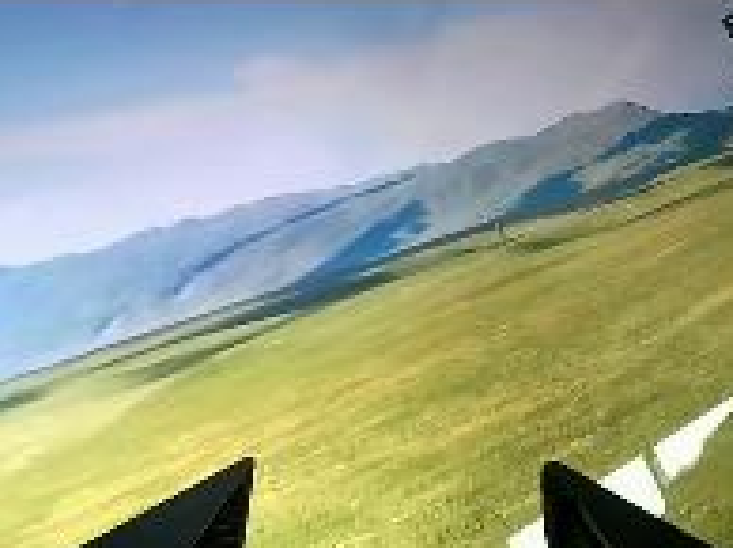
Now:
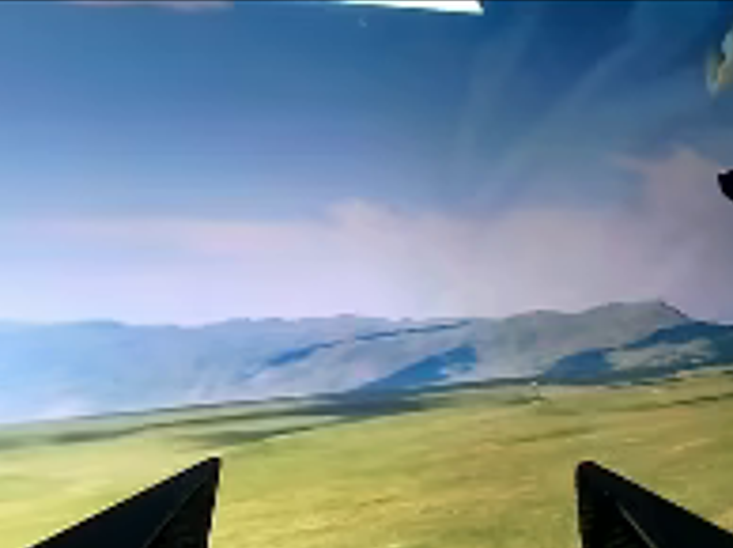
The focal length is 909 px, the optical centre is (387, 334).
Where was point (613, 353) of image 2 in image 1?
[581, 172]
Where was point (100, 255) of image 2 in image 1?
out of view
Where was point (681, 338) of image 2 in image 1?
[653, 137]
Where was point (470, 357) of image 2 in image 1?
[422, 212]
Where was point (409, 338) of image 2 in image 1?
[350, 206]
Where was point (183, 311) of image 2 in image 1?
[82, 234]
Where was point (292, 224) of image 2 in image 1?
[189, 103]
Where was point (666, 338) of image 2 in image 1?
[637, 141]
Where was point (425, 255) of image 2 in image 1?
[350, 105]
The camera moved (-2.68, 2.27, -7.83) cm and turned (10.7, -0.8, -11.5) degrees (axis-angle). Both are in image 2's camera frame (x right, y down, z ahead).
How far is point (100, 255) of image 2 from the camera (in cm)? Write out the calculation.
In image 1: out of view, so can't triangulate
Depth ≈ 61.0 cm
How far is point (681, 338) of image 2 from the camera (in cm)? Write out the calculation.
In image 1: (653, 137)
Lens distortion: small
Without the rotation = (653, 137) rotated by (-10.7, 0.8, 11.5) degrees = (679, 365)
Shift in y = 365 - 338 = 27 px
Pixels from centre = 365 - 334 = 31 px
Depth = (focal length · move down - pixels from centre · move ahead) / shift = (909 · 2.27 - 31 · (-7.83)) / 27 = (2063.43 - (-242.73)) / 27 = 2306.16 / 27 = 85.4 cm
